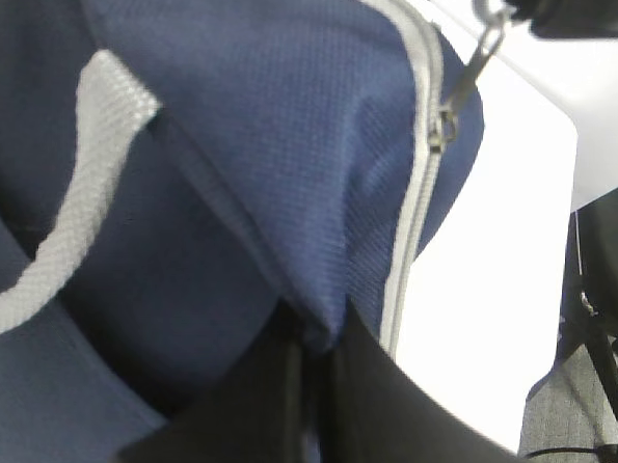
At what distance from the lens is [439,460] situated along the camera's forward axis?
0.060m

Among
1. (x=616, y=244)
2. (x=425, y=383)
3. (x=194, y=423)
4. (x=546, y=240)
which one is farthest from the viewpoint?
(x=616, y=244)

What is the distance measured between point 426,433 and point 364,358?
2.3 cm

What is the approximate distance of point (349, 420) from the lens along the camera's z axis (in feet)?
0.232

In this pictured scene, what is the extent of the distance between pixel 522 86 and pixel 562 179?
0.147 meters

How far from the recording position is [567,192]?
0.590 metres

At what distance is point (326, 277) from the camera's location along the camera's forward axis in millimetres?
102

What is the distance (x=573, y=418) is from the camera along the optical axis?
56.10 inches

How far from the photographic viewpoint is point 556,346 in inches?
17.94

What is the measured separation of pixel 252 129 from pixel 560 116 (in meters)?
0.680

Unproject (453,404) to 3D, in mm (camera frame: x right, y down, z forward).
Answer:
(103, 123, 374)

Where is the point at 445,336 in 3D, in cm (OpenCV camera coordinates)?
(10.5, 8.1, 40.1)

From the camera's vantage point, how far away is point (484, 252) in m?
0.471

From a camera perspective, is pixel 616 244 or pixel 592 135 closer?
pixel 592 135

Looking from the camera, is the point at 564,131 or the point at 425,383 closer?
the point at 425,383

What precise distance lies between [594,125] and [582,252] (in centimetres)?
50.2

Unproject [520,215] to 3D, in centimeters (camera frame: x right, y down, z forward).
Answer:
(21.7, -1.7, 52.6)

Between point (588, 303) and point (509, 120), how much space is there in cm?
73.6

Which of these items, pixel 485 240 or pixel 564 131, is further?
pixel 564 131

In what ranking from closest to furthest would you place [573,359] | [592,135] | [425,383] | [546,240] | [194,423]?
[194,423] < [425,383] < [546,240] < [592,135] < [573,359]

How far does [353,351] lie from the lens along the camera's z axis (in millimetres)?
91

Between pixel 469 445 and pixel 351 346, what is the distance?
3.2 centimetres

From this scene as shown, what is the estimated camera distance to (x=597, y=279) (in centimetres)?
111.1
